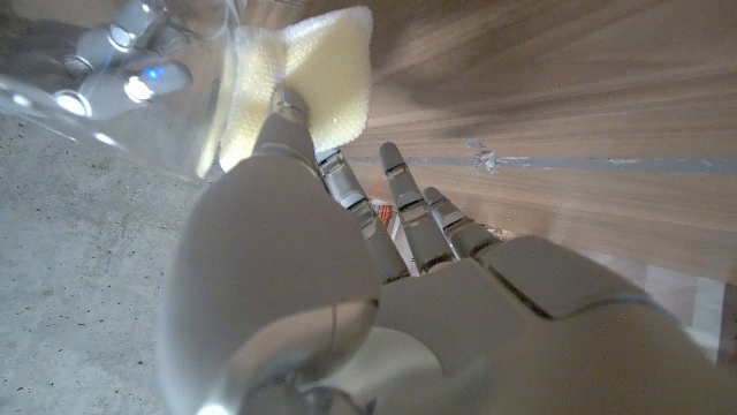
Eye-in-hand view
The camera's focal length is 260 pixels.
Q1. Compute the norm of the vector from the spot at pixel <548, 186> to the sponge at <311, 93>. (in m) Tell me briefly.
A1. From the spot at pixel <548, 186> to the sponge at <311, 93> it is 0.225 meters.

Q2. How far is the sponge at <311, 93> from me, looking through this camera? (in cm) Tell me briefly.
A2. Along the camera's viewing axis, the sponge at <311, 93> is 12.7 centimeters out.

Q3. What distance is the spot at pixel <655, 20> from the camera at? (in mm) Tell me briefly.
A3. The spot at pixel <655, 20> sits 88 millimeters from the camera.

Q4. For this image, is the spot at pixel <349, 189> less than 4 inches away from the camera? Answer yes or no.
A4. no

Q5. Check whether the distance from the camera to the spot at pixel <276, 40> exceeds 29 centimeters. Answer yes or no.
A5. no

